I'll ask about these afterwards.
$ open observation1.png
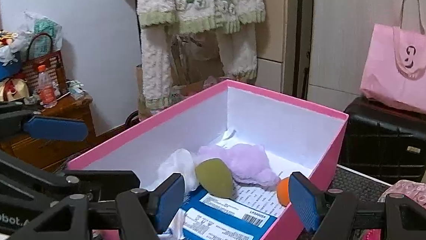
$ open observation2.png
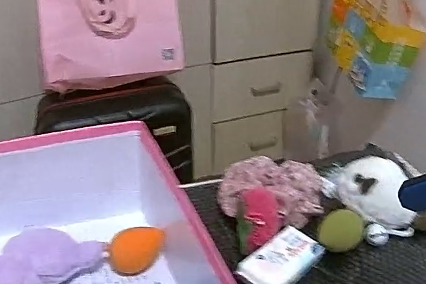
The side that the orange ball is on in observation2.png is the left.
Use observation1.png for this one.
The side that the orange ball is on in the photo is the right.
